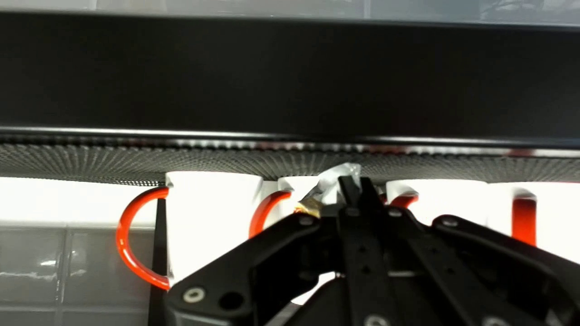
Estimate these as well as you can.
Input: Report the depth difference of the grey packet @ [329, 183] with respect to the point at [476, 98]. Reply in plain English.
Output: 4.0 centimetres, approximately.
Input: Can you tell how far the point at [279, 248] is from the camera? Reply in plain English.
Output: Looks like 10.4 centimetres.
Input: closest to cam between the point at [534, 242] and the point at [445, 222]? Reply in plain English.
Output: Going with the point at [445, 222].
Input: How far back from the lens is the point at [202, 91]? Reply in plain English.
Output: I'd estimate 12.8 centimetres.
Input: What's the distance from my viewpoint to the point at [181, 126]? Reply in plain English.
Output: Around 12.7 centimetres.
